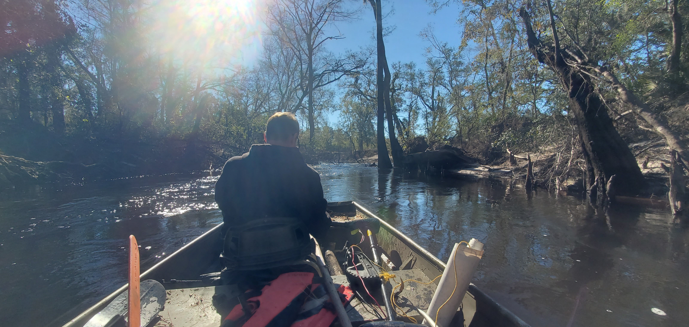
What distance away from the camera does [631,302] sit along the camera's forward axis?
343cm

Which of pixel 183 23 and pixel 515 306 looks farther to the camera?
pixel 183 23

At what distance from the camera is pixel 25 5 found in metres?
11.3

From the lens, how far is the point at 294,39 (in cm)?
2784

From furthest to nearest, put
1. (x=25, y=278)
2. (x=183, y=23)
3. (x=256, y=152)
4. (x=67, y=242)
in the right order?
(x=183, y=23)
(x=67, y=242)
(x=25, y=278)
(x=256, y=152)

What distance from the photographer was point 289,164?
2.15 metres

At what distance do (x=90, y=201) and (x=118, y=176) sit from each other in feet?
26.0

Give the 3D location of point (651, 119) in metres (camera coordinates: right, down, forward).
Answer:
(6.70, -0.96, 6.61)

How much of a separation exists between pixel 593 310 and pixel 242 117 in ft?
85.0

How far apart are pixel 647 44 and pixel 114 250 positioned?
15.4 metres

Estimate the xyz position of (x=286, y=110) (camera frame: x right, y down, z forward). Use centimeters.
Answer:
(-618, -562, 3212)

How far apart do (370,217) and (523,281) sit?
2238 mm

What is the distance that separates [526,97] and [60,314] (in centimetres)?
1738

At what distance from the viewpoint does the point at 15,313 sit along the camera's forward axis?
342 centimetres

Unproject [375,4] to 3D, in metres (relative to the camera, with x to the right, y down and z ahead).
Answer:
(2.35, -11.99, 22.86)

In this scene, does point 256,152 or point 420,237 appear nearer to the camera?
point 256,152

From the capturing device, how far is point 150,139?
1988 centimetres

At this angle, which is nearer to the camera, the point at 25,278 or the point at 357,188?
the point at 25,278

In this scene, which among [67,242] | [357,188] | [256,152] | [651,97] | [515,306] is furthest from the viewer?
[357,188]

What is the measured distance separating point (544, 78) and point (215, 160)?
20791mm

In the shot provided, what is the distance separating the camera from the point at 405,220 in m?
7.51

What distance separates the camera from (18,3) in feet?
35.3

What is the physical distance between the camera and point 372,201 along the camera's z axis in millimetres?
10234
